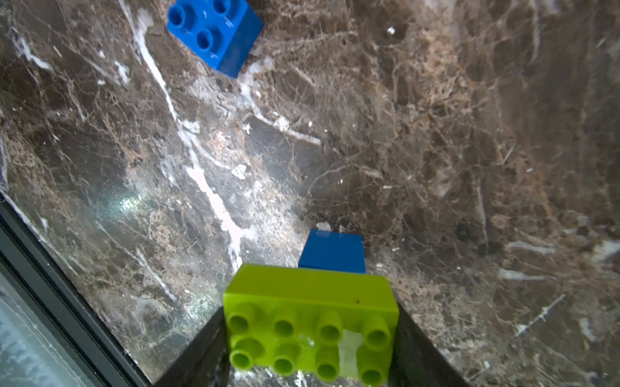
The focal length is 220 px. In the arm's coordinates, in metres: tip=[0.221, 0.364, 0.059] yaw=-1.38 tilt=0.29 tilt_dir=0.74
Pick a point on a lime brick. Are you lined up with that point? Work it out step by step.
Lime brick: pixel (311, 320)
Spot straight below the gripper: (310, 316)
Error right in the picture ≈ 0.002 m
Error up in the picture ≈ 0.011 m
Picture right, in the arm's axes = (cos(yaw), sin(yaw)) = (cos(-1.38), sin(-1.38)) = (0.190, -0.982)
Picture up, in the arm's axes = (-sin(yaw), cos(yaw)) = (0.982, 0.190)
Move = error right × picture right + error up × picture up = 0.002 × (0.190, -0.982) + 0.011 × (0.982, 0.190) = (0.011, 0.000) m
New position = tip + move = (0.221, 0.364) + (0.011, 0.000) = (0.232, 0.364) m
Length of the move = √(0.011² + 0.000²) = 0.011 m
Lined up (within 0.02 m)? 0.011 < 0.02, so yes
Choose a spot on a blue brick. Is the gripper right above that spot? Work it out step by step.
Blue brick: pixel (332, 250)
Spot straight below the gripper: (310, 316)
Error right in the picture ≈ 0.007 m
Error up in the picture ≈ 0.016 m
Picture right, in the arm's axes = (cos(yaw), sin(yaw)) = (cos(-1.38), sin(-1.38)) = (0.190, -0.982)
Picture up, in the arm's axes = (-sin(yaw), cos(yaw)) = (0.982, 0.190)
Move = error right × picture right + error up × picture up = 0.007 × (0.190, -0.982) + 0.016 × (0.982, 0.190) = (0.017, -0.004) m
New position = tip + move = (0.221, 0.364) + (0.017, -0.004) = (0.238, 0.360) m
Length of the move = √(0.017² + (-0.004)²) = 0.017 m
Lined up (within 0.02 m)? 0.017 < 0.02, so yes
